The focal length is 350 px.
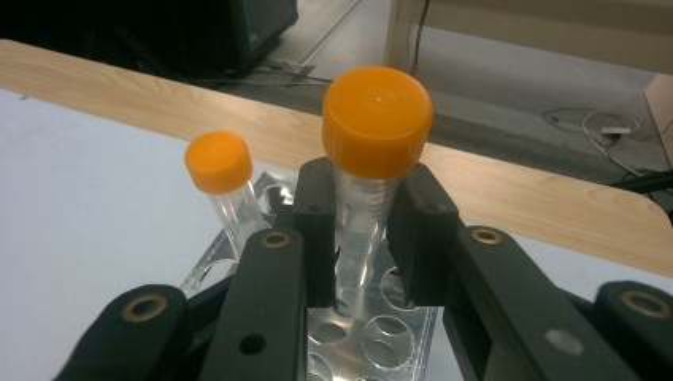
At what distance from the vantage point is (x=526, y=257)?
6.6 cm

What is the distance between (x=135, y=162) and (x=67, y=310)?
12.6cm

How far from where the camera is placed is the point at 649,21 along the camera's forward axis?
3.282 feet

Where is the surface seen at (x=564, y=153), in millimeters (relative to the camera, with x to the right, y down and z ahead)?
(908, -148, 1365)

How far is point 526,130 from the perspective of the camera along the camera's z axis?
57.18 inches

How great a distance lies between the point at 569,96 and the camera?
1637 millimetres

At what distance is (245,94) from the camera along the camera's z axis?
1539 millimetres

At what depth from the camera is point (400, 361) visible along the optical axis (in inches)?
4.92

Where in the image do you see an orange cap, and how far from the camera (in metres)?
[375,126], 0.058 metres

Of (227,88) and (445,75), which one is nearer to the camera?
(227,88)

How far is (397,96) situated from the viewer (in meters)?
0.061

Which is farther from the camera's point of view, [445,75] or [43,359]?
[445,75]

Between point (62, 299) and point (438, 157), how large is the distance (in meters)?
0.307

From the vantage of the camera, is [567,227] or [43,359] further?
[567,227]

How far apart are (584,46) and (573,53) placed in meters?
0.033

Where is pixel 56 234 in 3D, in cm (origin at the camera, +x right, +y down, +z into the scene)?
(-19.7, 3.1, 24.1)

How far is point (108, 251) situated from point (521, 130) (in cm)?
156.4

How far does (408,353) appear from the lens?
0.417 ft
